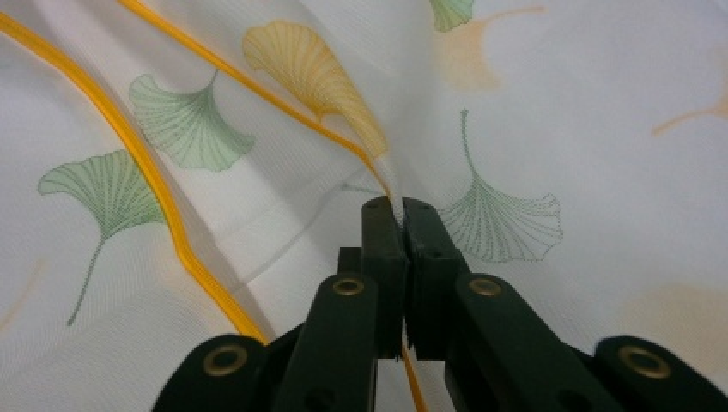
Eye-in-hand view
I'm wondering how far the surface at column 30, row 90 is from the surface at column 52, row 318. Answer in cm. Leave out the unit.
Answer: 8.6
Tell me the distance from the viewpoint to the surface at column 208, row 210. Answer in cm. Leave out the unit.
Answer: 12.7
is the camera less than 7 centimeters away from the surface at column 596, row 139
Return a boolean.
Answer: false
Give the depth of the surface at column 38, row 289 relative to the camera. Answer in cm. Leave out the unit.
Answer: 12.6
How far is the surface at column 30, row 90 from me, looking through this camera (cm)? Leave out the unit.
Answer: 14.0
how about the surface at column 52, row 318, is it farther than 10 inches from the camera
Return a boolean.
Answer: false
